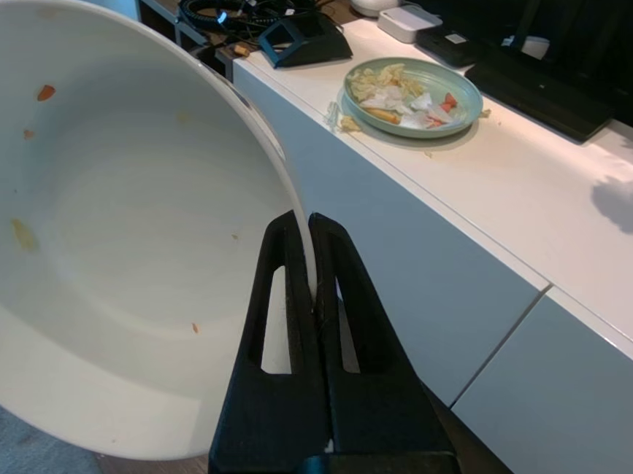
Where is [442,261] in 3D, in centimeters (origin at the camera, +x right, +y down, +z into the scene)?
(15.5, 3.1, 60.2)

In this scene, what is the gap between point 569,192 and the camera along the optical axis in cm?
62.8

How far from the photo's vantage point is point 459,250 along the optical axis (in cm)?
57.3

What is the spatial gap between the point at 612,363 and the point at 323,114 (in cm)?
45.5

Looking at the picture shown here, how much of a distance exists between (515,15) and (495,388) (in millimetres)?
608

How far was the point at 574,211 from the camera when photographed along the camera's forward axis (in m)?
0.605

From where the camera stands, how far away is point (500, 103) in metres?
0.750

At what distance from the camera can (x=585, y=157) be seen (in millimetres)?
682

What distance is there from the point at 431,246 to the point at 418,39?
1.432 ft

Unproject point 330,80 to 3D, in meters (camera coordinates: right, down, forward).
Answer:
(0.019, -0.245, 0.744)

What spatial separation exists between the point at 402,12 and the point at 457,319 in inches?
23.28

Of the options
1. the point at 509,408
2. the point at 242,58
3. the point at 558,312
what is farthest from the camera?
the point at 242,58

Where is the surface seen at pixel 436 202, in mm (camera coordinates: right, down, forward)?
(144, -42, 588)

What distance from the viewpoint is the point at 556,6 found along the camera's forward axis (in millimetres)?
759

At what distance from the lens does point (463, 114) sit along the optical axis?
2.289ft

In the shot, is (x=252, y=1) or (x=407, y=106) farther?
(x=252, y=1)

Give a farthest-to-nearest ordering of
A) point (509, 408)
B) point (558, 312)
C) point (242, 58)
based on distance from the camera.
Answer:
point (242, 58)
point (509, 408)
point (558, 312)

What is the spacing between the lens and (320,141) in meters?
0.686

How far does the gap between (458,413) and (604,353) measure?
0.283 meters

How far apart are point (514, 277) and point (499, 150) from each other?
21.6 cm

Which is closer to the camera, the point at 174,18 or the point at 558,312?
the point at 558,312

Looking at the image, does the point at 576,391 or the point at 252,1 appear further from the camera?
the point at 252,1

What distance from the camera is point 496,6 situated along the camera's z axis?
0.839 m
